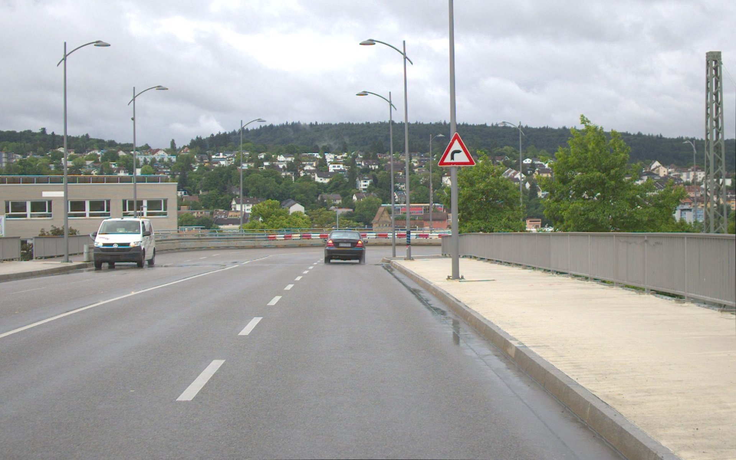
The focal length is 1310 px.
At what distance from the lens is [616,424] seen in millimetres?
8670

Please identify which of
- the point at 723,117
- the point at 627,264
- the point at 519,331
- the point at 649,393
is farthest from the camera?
the point at 723,117

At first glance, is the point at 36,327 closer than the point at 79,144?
Yes

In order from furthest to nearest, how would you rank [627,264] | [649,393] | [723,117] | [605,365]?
[723,117] → [627,264] → [605,365] → [649,393]

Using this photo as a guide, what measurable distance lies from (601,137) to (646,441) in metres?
47.3

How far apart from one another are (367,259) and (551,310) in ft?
118

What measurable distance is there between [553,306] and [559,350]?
6162 millimetres

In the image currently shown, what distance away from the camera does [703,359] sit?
11892 mm

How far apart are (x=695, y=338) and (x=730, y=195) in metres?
34.2

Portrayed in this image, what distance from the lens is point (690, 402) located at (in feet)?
30.5

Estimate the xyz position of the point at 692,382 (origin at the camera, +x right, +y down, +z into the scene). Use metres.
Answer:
(2.56, 1.23, 10.30)

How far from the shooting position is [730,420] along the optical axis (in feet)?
27.8

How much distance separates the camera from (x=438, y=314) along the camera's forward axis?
65.4 ft

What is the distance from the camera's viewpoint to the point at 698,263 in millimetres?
18346

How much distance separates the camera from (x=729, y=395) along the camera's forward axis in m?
9.57

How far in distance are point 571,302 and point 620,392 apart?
33.6 feet

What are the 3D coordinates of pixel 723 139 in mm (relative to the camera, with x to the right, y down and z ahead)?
(12487, -2970, 45853)

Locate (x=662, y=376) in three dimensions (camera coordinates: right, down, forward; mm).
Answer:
(2441, 1234, 10787)

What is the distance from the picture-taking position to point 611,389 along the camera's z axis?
10.1 metres

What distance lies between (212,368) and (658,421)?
17.5 ft

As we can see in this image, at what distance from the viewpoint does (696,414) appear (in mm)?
8813

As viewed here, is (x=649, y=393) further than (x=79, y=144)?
No
